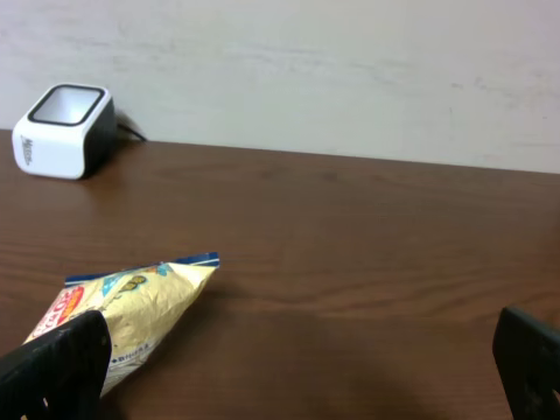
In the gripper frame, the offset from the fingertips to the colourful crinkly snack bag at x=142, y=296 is 91 mm left, 68 mm down and 108 mm forward.
